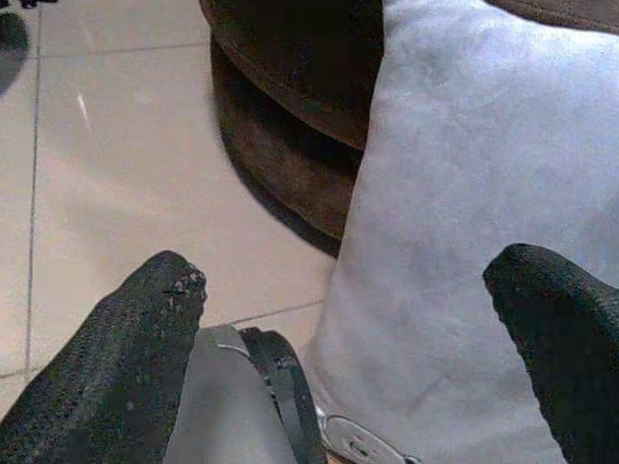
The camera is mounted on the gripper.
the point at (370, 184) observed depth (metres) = 0.282
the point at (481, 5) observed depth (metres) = 0.263
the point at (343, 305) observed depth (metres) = 0.333
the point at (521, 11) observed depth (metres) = 0.297
